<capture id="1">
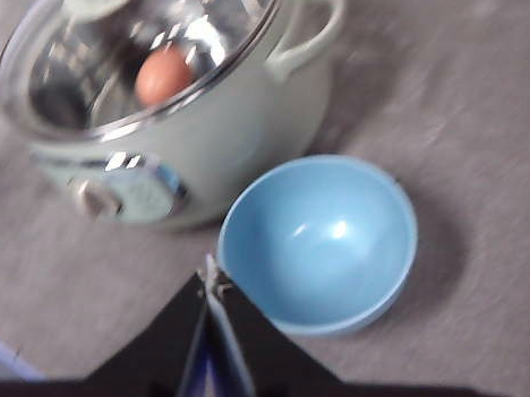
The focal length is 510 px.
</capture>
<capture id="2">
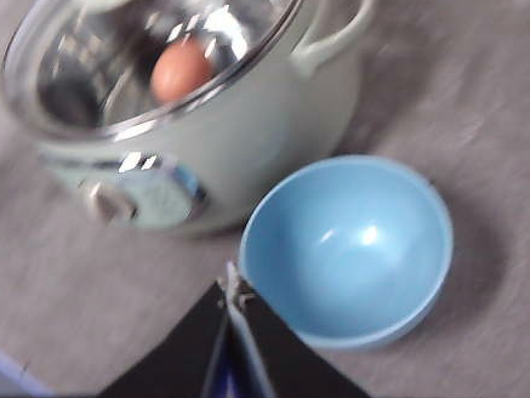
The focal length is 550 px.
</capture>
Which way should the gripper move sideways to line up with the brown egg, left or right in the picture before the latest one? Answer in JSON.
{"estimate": "left"}
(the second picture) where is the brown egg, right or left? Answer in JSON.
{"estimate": "left"}
